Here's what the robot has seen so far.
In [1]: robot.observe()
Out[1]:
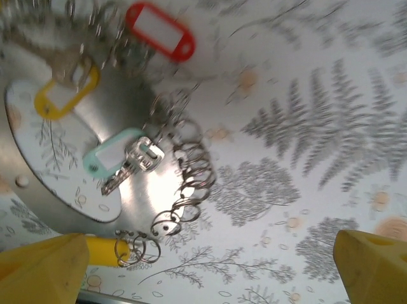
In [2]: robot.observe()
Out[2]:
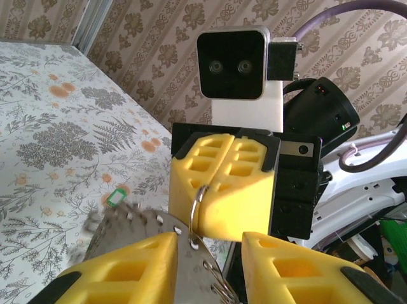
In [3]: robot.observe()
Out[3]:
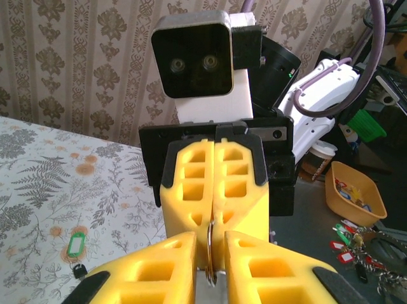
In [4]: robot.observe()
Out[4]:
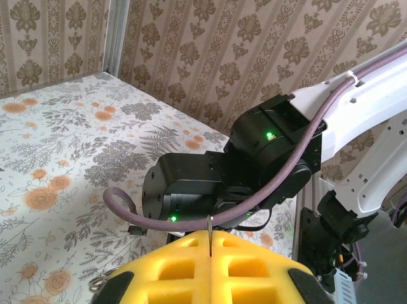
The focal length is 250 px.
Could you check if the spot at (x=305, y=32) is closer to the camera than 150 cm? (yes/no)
yes

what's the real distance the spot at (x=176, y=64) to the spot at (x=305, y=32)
about 38.5 cm

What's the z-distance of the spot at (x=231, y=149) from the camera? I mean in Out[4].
about 27.0 cm

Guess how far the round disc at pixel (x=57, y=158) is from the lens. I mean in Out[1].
about 17.3 cm

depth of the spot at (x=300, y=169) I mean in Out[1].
about 19.7 cm

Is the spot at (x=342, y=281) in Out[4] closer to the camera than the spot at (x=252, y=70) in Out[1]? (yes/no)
no

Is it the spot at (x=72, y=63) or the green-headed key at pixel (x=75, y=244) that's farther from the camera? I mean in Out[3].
the spot at (x=72, y=63)

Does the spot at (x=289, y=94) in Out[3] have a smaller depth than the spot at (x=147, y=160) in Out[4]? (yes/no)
yes

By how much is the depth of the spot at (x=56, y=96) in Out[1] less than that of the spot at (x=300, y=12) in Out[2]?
44.8 cm

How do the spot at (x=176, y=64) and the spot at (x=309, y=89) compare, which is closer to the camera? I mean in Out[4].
the spot at (x=309, y=89)

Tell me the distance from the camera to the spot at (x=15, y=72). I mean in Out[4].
about 58.4 cm

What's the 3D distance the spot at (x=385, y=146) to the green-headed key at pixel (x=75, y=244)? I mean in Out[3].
about 425.1 cm

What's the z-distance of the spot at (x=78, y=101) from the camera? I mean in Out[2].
about 59.0 cm

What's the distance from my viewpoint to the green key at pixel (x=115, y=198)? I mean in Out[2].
about 45.9 cm

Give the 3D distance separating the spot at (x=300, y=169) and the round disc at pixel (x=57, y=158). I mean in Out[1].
about 18.1 cm

